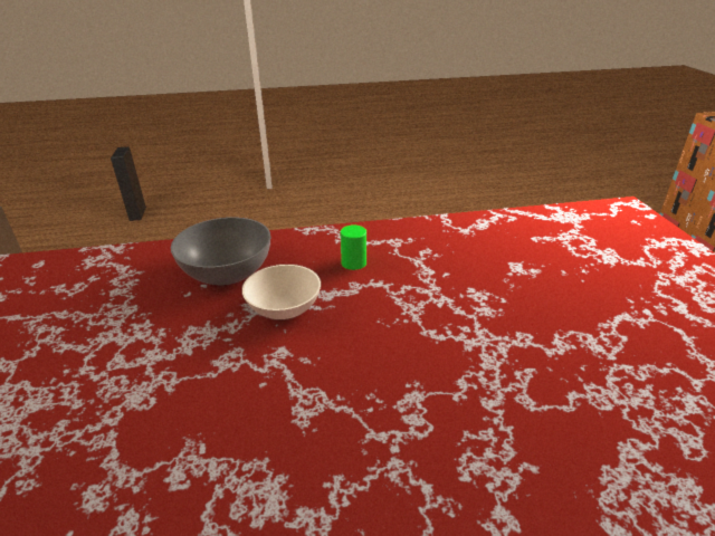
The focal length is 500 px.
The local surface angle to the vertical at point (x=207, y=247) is 38 degrees.
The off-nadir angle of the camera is 56 degrees.
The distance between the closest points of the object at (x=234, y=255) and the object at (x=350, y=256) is 0.129 m.
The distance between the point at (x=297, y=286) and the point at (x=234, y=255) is 0.182 m.
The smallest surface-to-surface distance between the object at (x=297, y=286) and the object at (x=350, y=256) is 0.092 m.
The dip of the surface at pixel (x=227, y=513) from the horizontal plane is 0 degrees.
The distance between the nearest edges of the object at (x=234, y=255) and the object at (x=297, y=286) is 0.014 m.
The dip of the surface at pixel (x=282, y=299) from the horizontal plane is 2 degrees.
